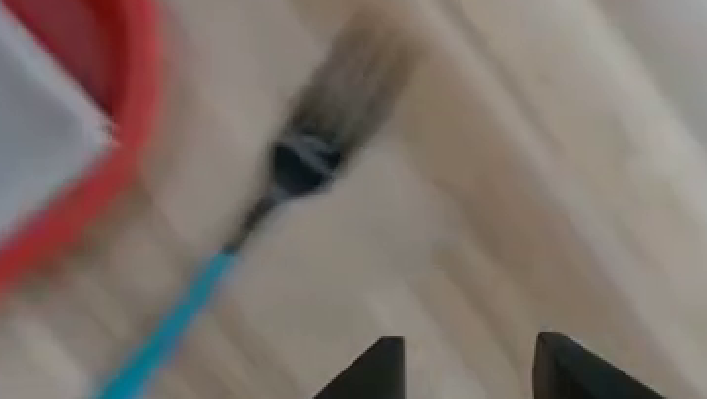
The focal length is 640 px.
How much is the distance from the fork at x=291, y=162 to the spot at pixel x=218, y=87?
1. 4 centimeters
2. 9 centimeters
3. 6 centimeters
=> 1. 4 centimeters
Distance of the fork at x=291, y=162 from the lens?
1. 23 centimeters
2. 42 centimeters
=> 1. 23 centimeters
Please compute the straight-line distance between the spot at pixel x=558, y=299 and the spot at pixel x=240, y=20.
1. 15 centimeters
2. 9 centimeters
=> 1. 15 centimeters
Tell me the distance between the camera and the spot at pixel x=103, y=295.
1. 43 centimeters
2. 22 centimeters
3. 83 centimeters
=> 2. 22 centimeters
